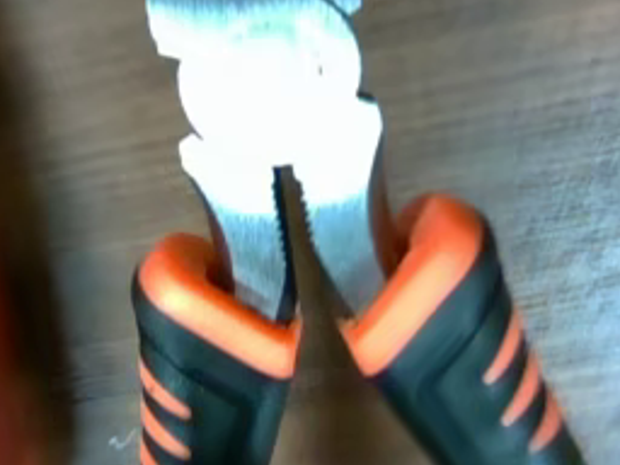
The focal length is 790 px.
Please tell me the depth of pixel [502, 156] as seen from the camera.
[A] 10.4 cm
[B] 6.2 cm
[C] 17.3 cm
A
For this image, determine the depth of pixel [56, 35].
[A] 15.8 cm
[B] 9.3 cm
B
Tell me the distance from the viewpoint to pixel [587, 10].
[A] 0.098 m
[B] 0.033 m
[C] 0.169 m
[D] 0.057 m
A
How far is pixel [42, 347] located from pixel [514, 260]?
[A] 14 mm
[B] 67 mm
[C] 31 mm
B
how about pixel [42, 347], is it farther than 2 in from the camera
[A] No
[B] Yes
B
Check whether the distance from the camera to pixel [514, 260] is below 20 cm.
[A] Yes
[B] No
A
